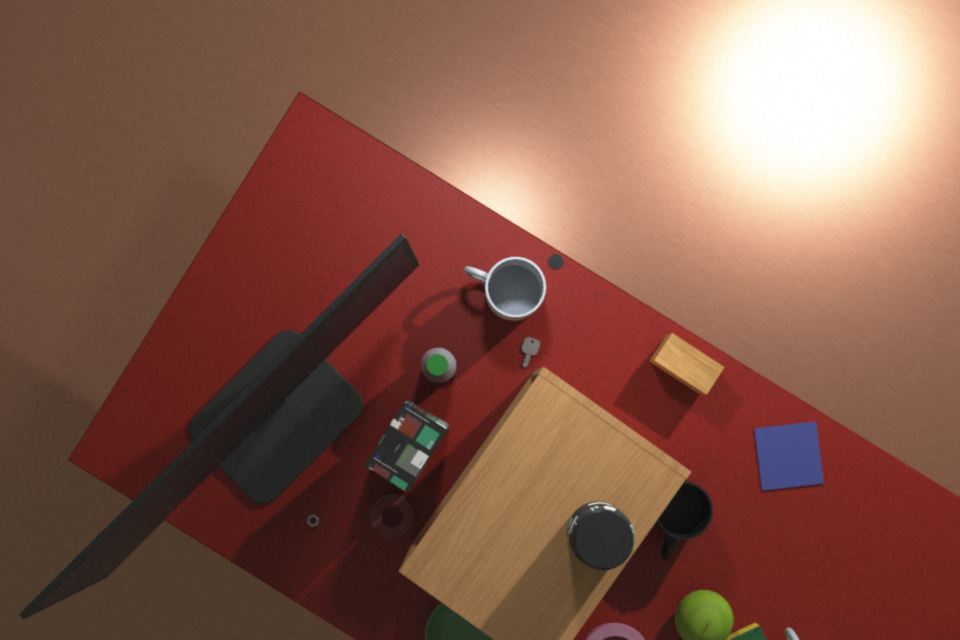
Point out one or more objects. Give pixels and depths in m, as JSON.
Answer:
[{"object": "block", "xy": [686, 364], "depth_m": 2.126}, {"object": "box", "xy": [407, 445], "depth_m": 2.012}]

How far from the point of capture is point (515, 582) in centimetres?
186.0

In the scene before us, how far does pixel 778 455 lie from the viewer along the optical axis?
7.156 ft

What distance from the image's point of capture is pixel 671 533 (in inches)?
83.19

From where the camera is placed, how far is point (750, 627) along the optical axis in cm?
215.5

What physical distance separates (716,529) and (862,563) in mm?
218

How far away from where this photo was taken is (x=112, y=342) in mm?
2817

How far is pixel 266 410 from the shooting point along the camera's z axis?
195.3cm

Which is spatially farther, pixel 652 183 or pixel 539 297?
pixel 652 183

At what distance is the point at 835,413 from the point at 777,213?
39.3 cm

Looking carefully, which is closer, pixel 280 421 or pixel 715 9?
pixel 280 421

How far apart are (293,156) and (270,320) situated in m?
0.245

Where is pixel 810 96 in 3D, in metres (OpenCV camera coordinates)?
(0.629, -0.425, 2.837)

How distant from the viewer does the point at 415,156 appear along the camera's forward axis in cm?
283.2

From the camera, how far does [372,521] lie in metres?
2.161

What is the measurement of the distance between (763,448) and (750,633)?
267mm

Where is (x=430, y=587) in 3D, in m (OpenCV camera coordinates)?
(-0.062, 0.334, 1.860)

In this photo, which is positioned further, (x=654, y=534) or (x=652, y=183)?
(x=652, y=183)
